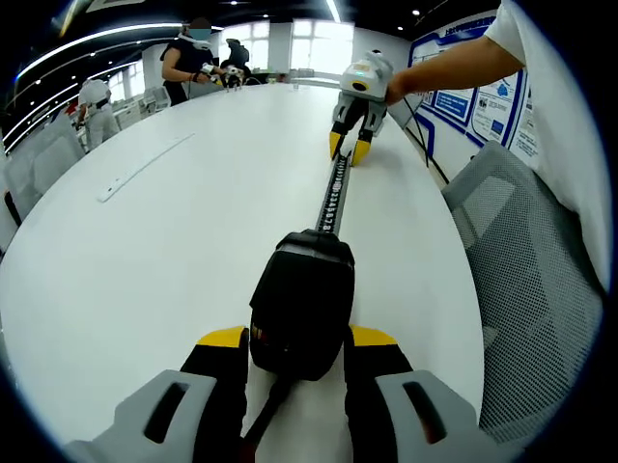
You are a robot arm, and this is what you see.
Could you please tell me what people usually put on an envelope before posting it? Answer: A postage stamp
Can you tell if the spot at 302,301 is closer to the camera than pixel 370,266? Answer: Yep
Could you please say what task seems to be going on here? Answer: Pulling out a tape measure
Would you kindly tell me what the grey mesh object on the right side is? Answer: It looks like the back of a chair.
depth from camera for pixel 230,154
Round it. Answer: 0.35 m
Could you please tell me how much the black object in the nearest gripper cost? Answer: Sorry, I can't tell its price.
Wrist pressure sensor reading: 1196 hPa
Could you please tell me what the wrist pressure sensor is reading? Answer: The wrist pressure sensor is reading 1196 hPa.
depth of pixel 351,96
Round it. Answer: 0.29 m
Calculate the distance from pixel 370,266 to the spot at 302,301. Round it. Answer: 0.14 m
